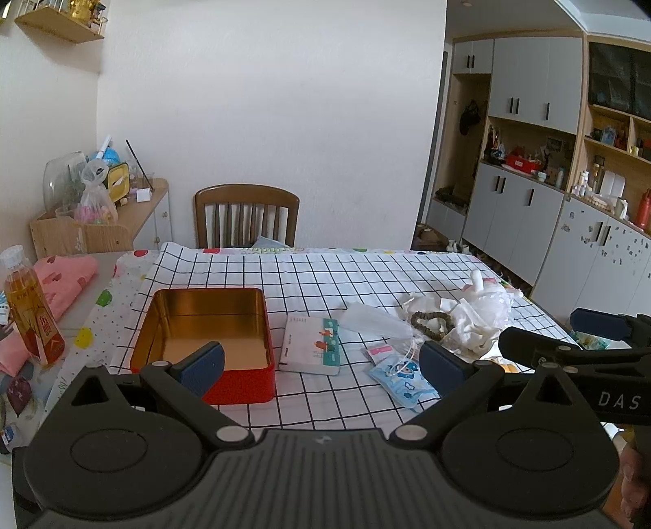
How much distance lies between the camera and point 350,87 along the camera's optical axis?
1.199m

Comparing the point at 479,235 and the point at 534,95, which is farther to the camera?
the point at 479,235

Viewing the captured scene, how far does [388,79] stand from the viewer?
1.217 meters

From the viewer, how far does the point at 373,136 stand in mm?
1345

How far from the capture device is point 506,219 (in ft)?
7.397

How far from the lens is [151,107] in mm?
997

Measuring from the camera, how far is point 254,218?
4.255 feet

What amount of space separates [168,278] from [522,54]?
297.9 centimetres

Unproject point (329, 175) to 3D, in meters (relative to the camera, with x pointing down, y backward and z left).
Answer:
(-0.446, -1.382, -0.031)

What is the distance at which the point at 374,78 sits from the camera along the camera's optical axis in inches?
47.24

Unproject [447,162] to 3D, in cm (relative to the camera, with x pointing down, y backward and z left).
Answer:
(-123.3, -310.3, -142.0)

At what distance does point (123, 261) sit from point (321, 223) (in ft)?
3.353

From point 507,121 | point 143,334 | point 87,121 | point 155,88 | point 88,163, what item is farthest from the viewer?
point 507,121

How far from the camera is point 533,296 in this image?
2028 millimetres

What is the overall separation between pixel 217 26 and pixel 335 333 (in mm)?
1282

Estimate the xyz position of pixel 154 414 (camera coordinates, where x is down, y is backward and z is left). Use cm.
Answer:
(3.6, -6.2, 4.2)

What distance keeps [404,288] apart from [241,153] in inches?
37.12

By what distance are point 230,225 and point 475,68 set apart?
9.240ft

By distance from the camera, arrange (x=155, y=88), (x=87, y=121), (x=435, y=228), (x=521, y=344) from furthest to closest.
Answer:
(x=435, y=228) > (x=155, y=88) > (x=87, y=121) > (x=521, y=344)

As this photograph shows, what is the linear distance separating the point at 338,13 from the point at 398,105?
0.543 m

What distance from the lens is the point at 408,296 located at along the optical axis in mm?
635

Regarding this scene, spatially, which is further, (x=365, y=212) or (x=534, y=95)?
(x=534, y=95)

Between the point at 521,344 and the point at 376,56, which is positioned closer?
the point at 521,344
